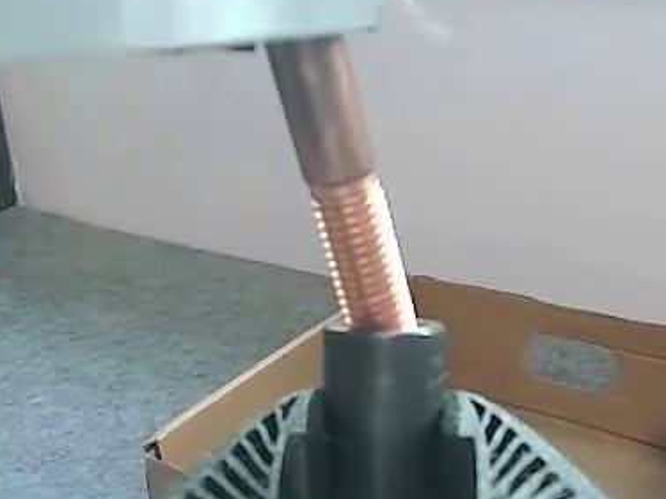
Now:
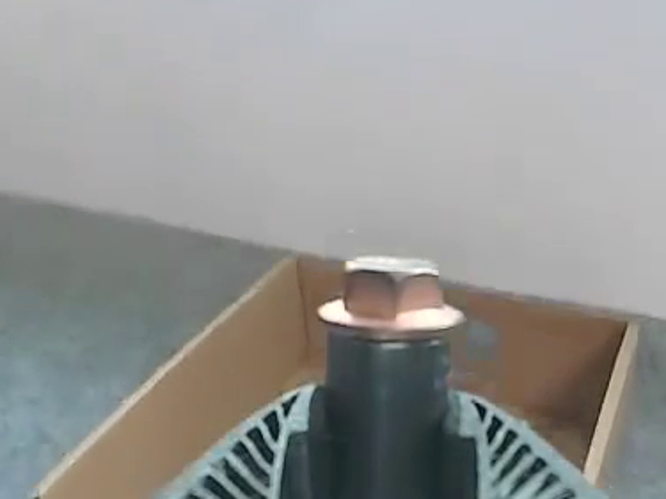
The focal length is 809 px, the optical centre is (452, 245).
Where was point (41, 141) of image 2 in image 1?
[178, 183]
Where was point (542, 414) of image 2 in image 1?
[664, 449]
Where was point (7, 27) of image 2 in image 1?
[162, 75]
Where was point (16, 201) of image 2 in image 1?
[147, 241]
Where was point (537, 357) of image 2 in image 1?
[659, 380]
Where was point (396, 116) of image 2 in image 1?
[518, 154]
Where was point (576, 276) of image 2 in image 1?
out of view
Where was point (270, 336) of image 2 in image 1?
hidden
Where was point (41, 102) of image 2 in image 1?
[183, 145]
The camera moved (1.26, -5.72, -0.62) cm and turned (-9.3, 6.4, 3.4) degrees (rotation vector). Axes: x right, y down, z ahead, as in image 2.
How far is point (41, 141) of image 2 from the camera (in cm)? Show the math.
Same point in image 1: (178, 183)
Lens distortion: small
With the camera's turn undone = (178, 183) rotated by (9.3, -6.4, -3.4) degrees = (57, 62)
Shift in y = 62 − 141 = -79 px
Pixels from centre = 62 − 245 = -183 px
Depth = (focal length × move down − pixels from centre × move ahead) ÷ shift = (809 × (-5.72) − (-183) × (-0.62)) ÷ (-79) = (-4627.48 − 113.46) ÷ (-79) = -4740.94 ÷ (-79) = 60.0 cm
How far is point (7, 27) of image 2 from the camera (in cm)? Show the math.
Same point in image 1: (162, 75)
Lens distortion: small
With the camera's turn undone = (162, 75) rotated by (9.3, -6.4, -3.4) degrees = (23, -58)
Shift in y = -58 − 27 = -85 px
Pixels from centre = -58 − 245 = -303 px
Depth = (focal length × move down − pixels from centre × move ahead) ÷ shift = (809 × (-5.72) − (-303) × (-0.62)) ÷ (-85) = (-4627.48 − 187.86) ÷ (-85) = -4815.34 ÷ (-85) = 56.7 cm
